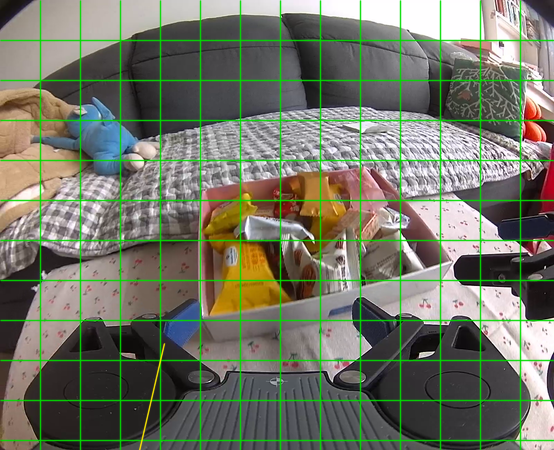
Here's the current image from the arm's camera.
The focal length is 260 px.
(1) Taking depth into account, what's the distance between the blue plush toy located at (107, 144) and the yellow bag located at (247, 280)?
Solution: 565 mm
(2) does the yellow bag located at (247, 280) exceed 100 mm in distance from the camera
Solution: yep
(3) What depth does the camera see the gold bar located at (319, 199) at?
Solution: 283 mm
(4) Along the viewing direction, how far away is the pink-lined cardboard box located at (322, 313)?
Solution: 227 mm
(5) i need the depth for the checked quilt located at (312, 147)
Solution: 434 mm
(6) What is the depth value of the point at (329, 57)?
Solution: 743 mm
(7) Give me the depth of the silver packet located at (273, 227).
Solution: 252 mm
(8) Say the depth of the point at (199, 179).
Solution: 393 mm
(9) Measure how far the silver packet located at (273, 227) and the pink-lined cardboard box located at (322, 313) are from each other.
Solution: 95 mm
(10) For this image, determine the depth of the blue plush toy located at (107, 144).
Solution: 518 mm
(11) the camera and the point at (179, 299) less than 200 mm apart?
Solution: nope
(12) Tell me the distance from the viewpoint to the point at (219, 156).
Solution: 457 mm
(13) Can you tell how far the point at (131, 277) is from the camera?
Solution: 308 mm
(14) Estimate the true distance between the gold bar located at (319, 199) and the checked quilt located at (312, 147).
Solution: 192 mm
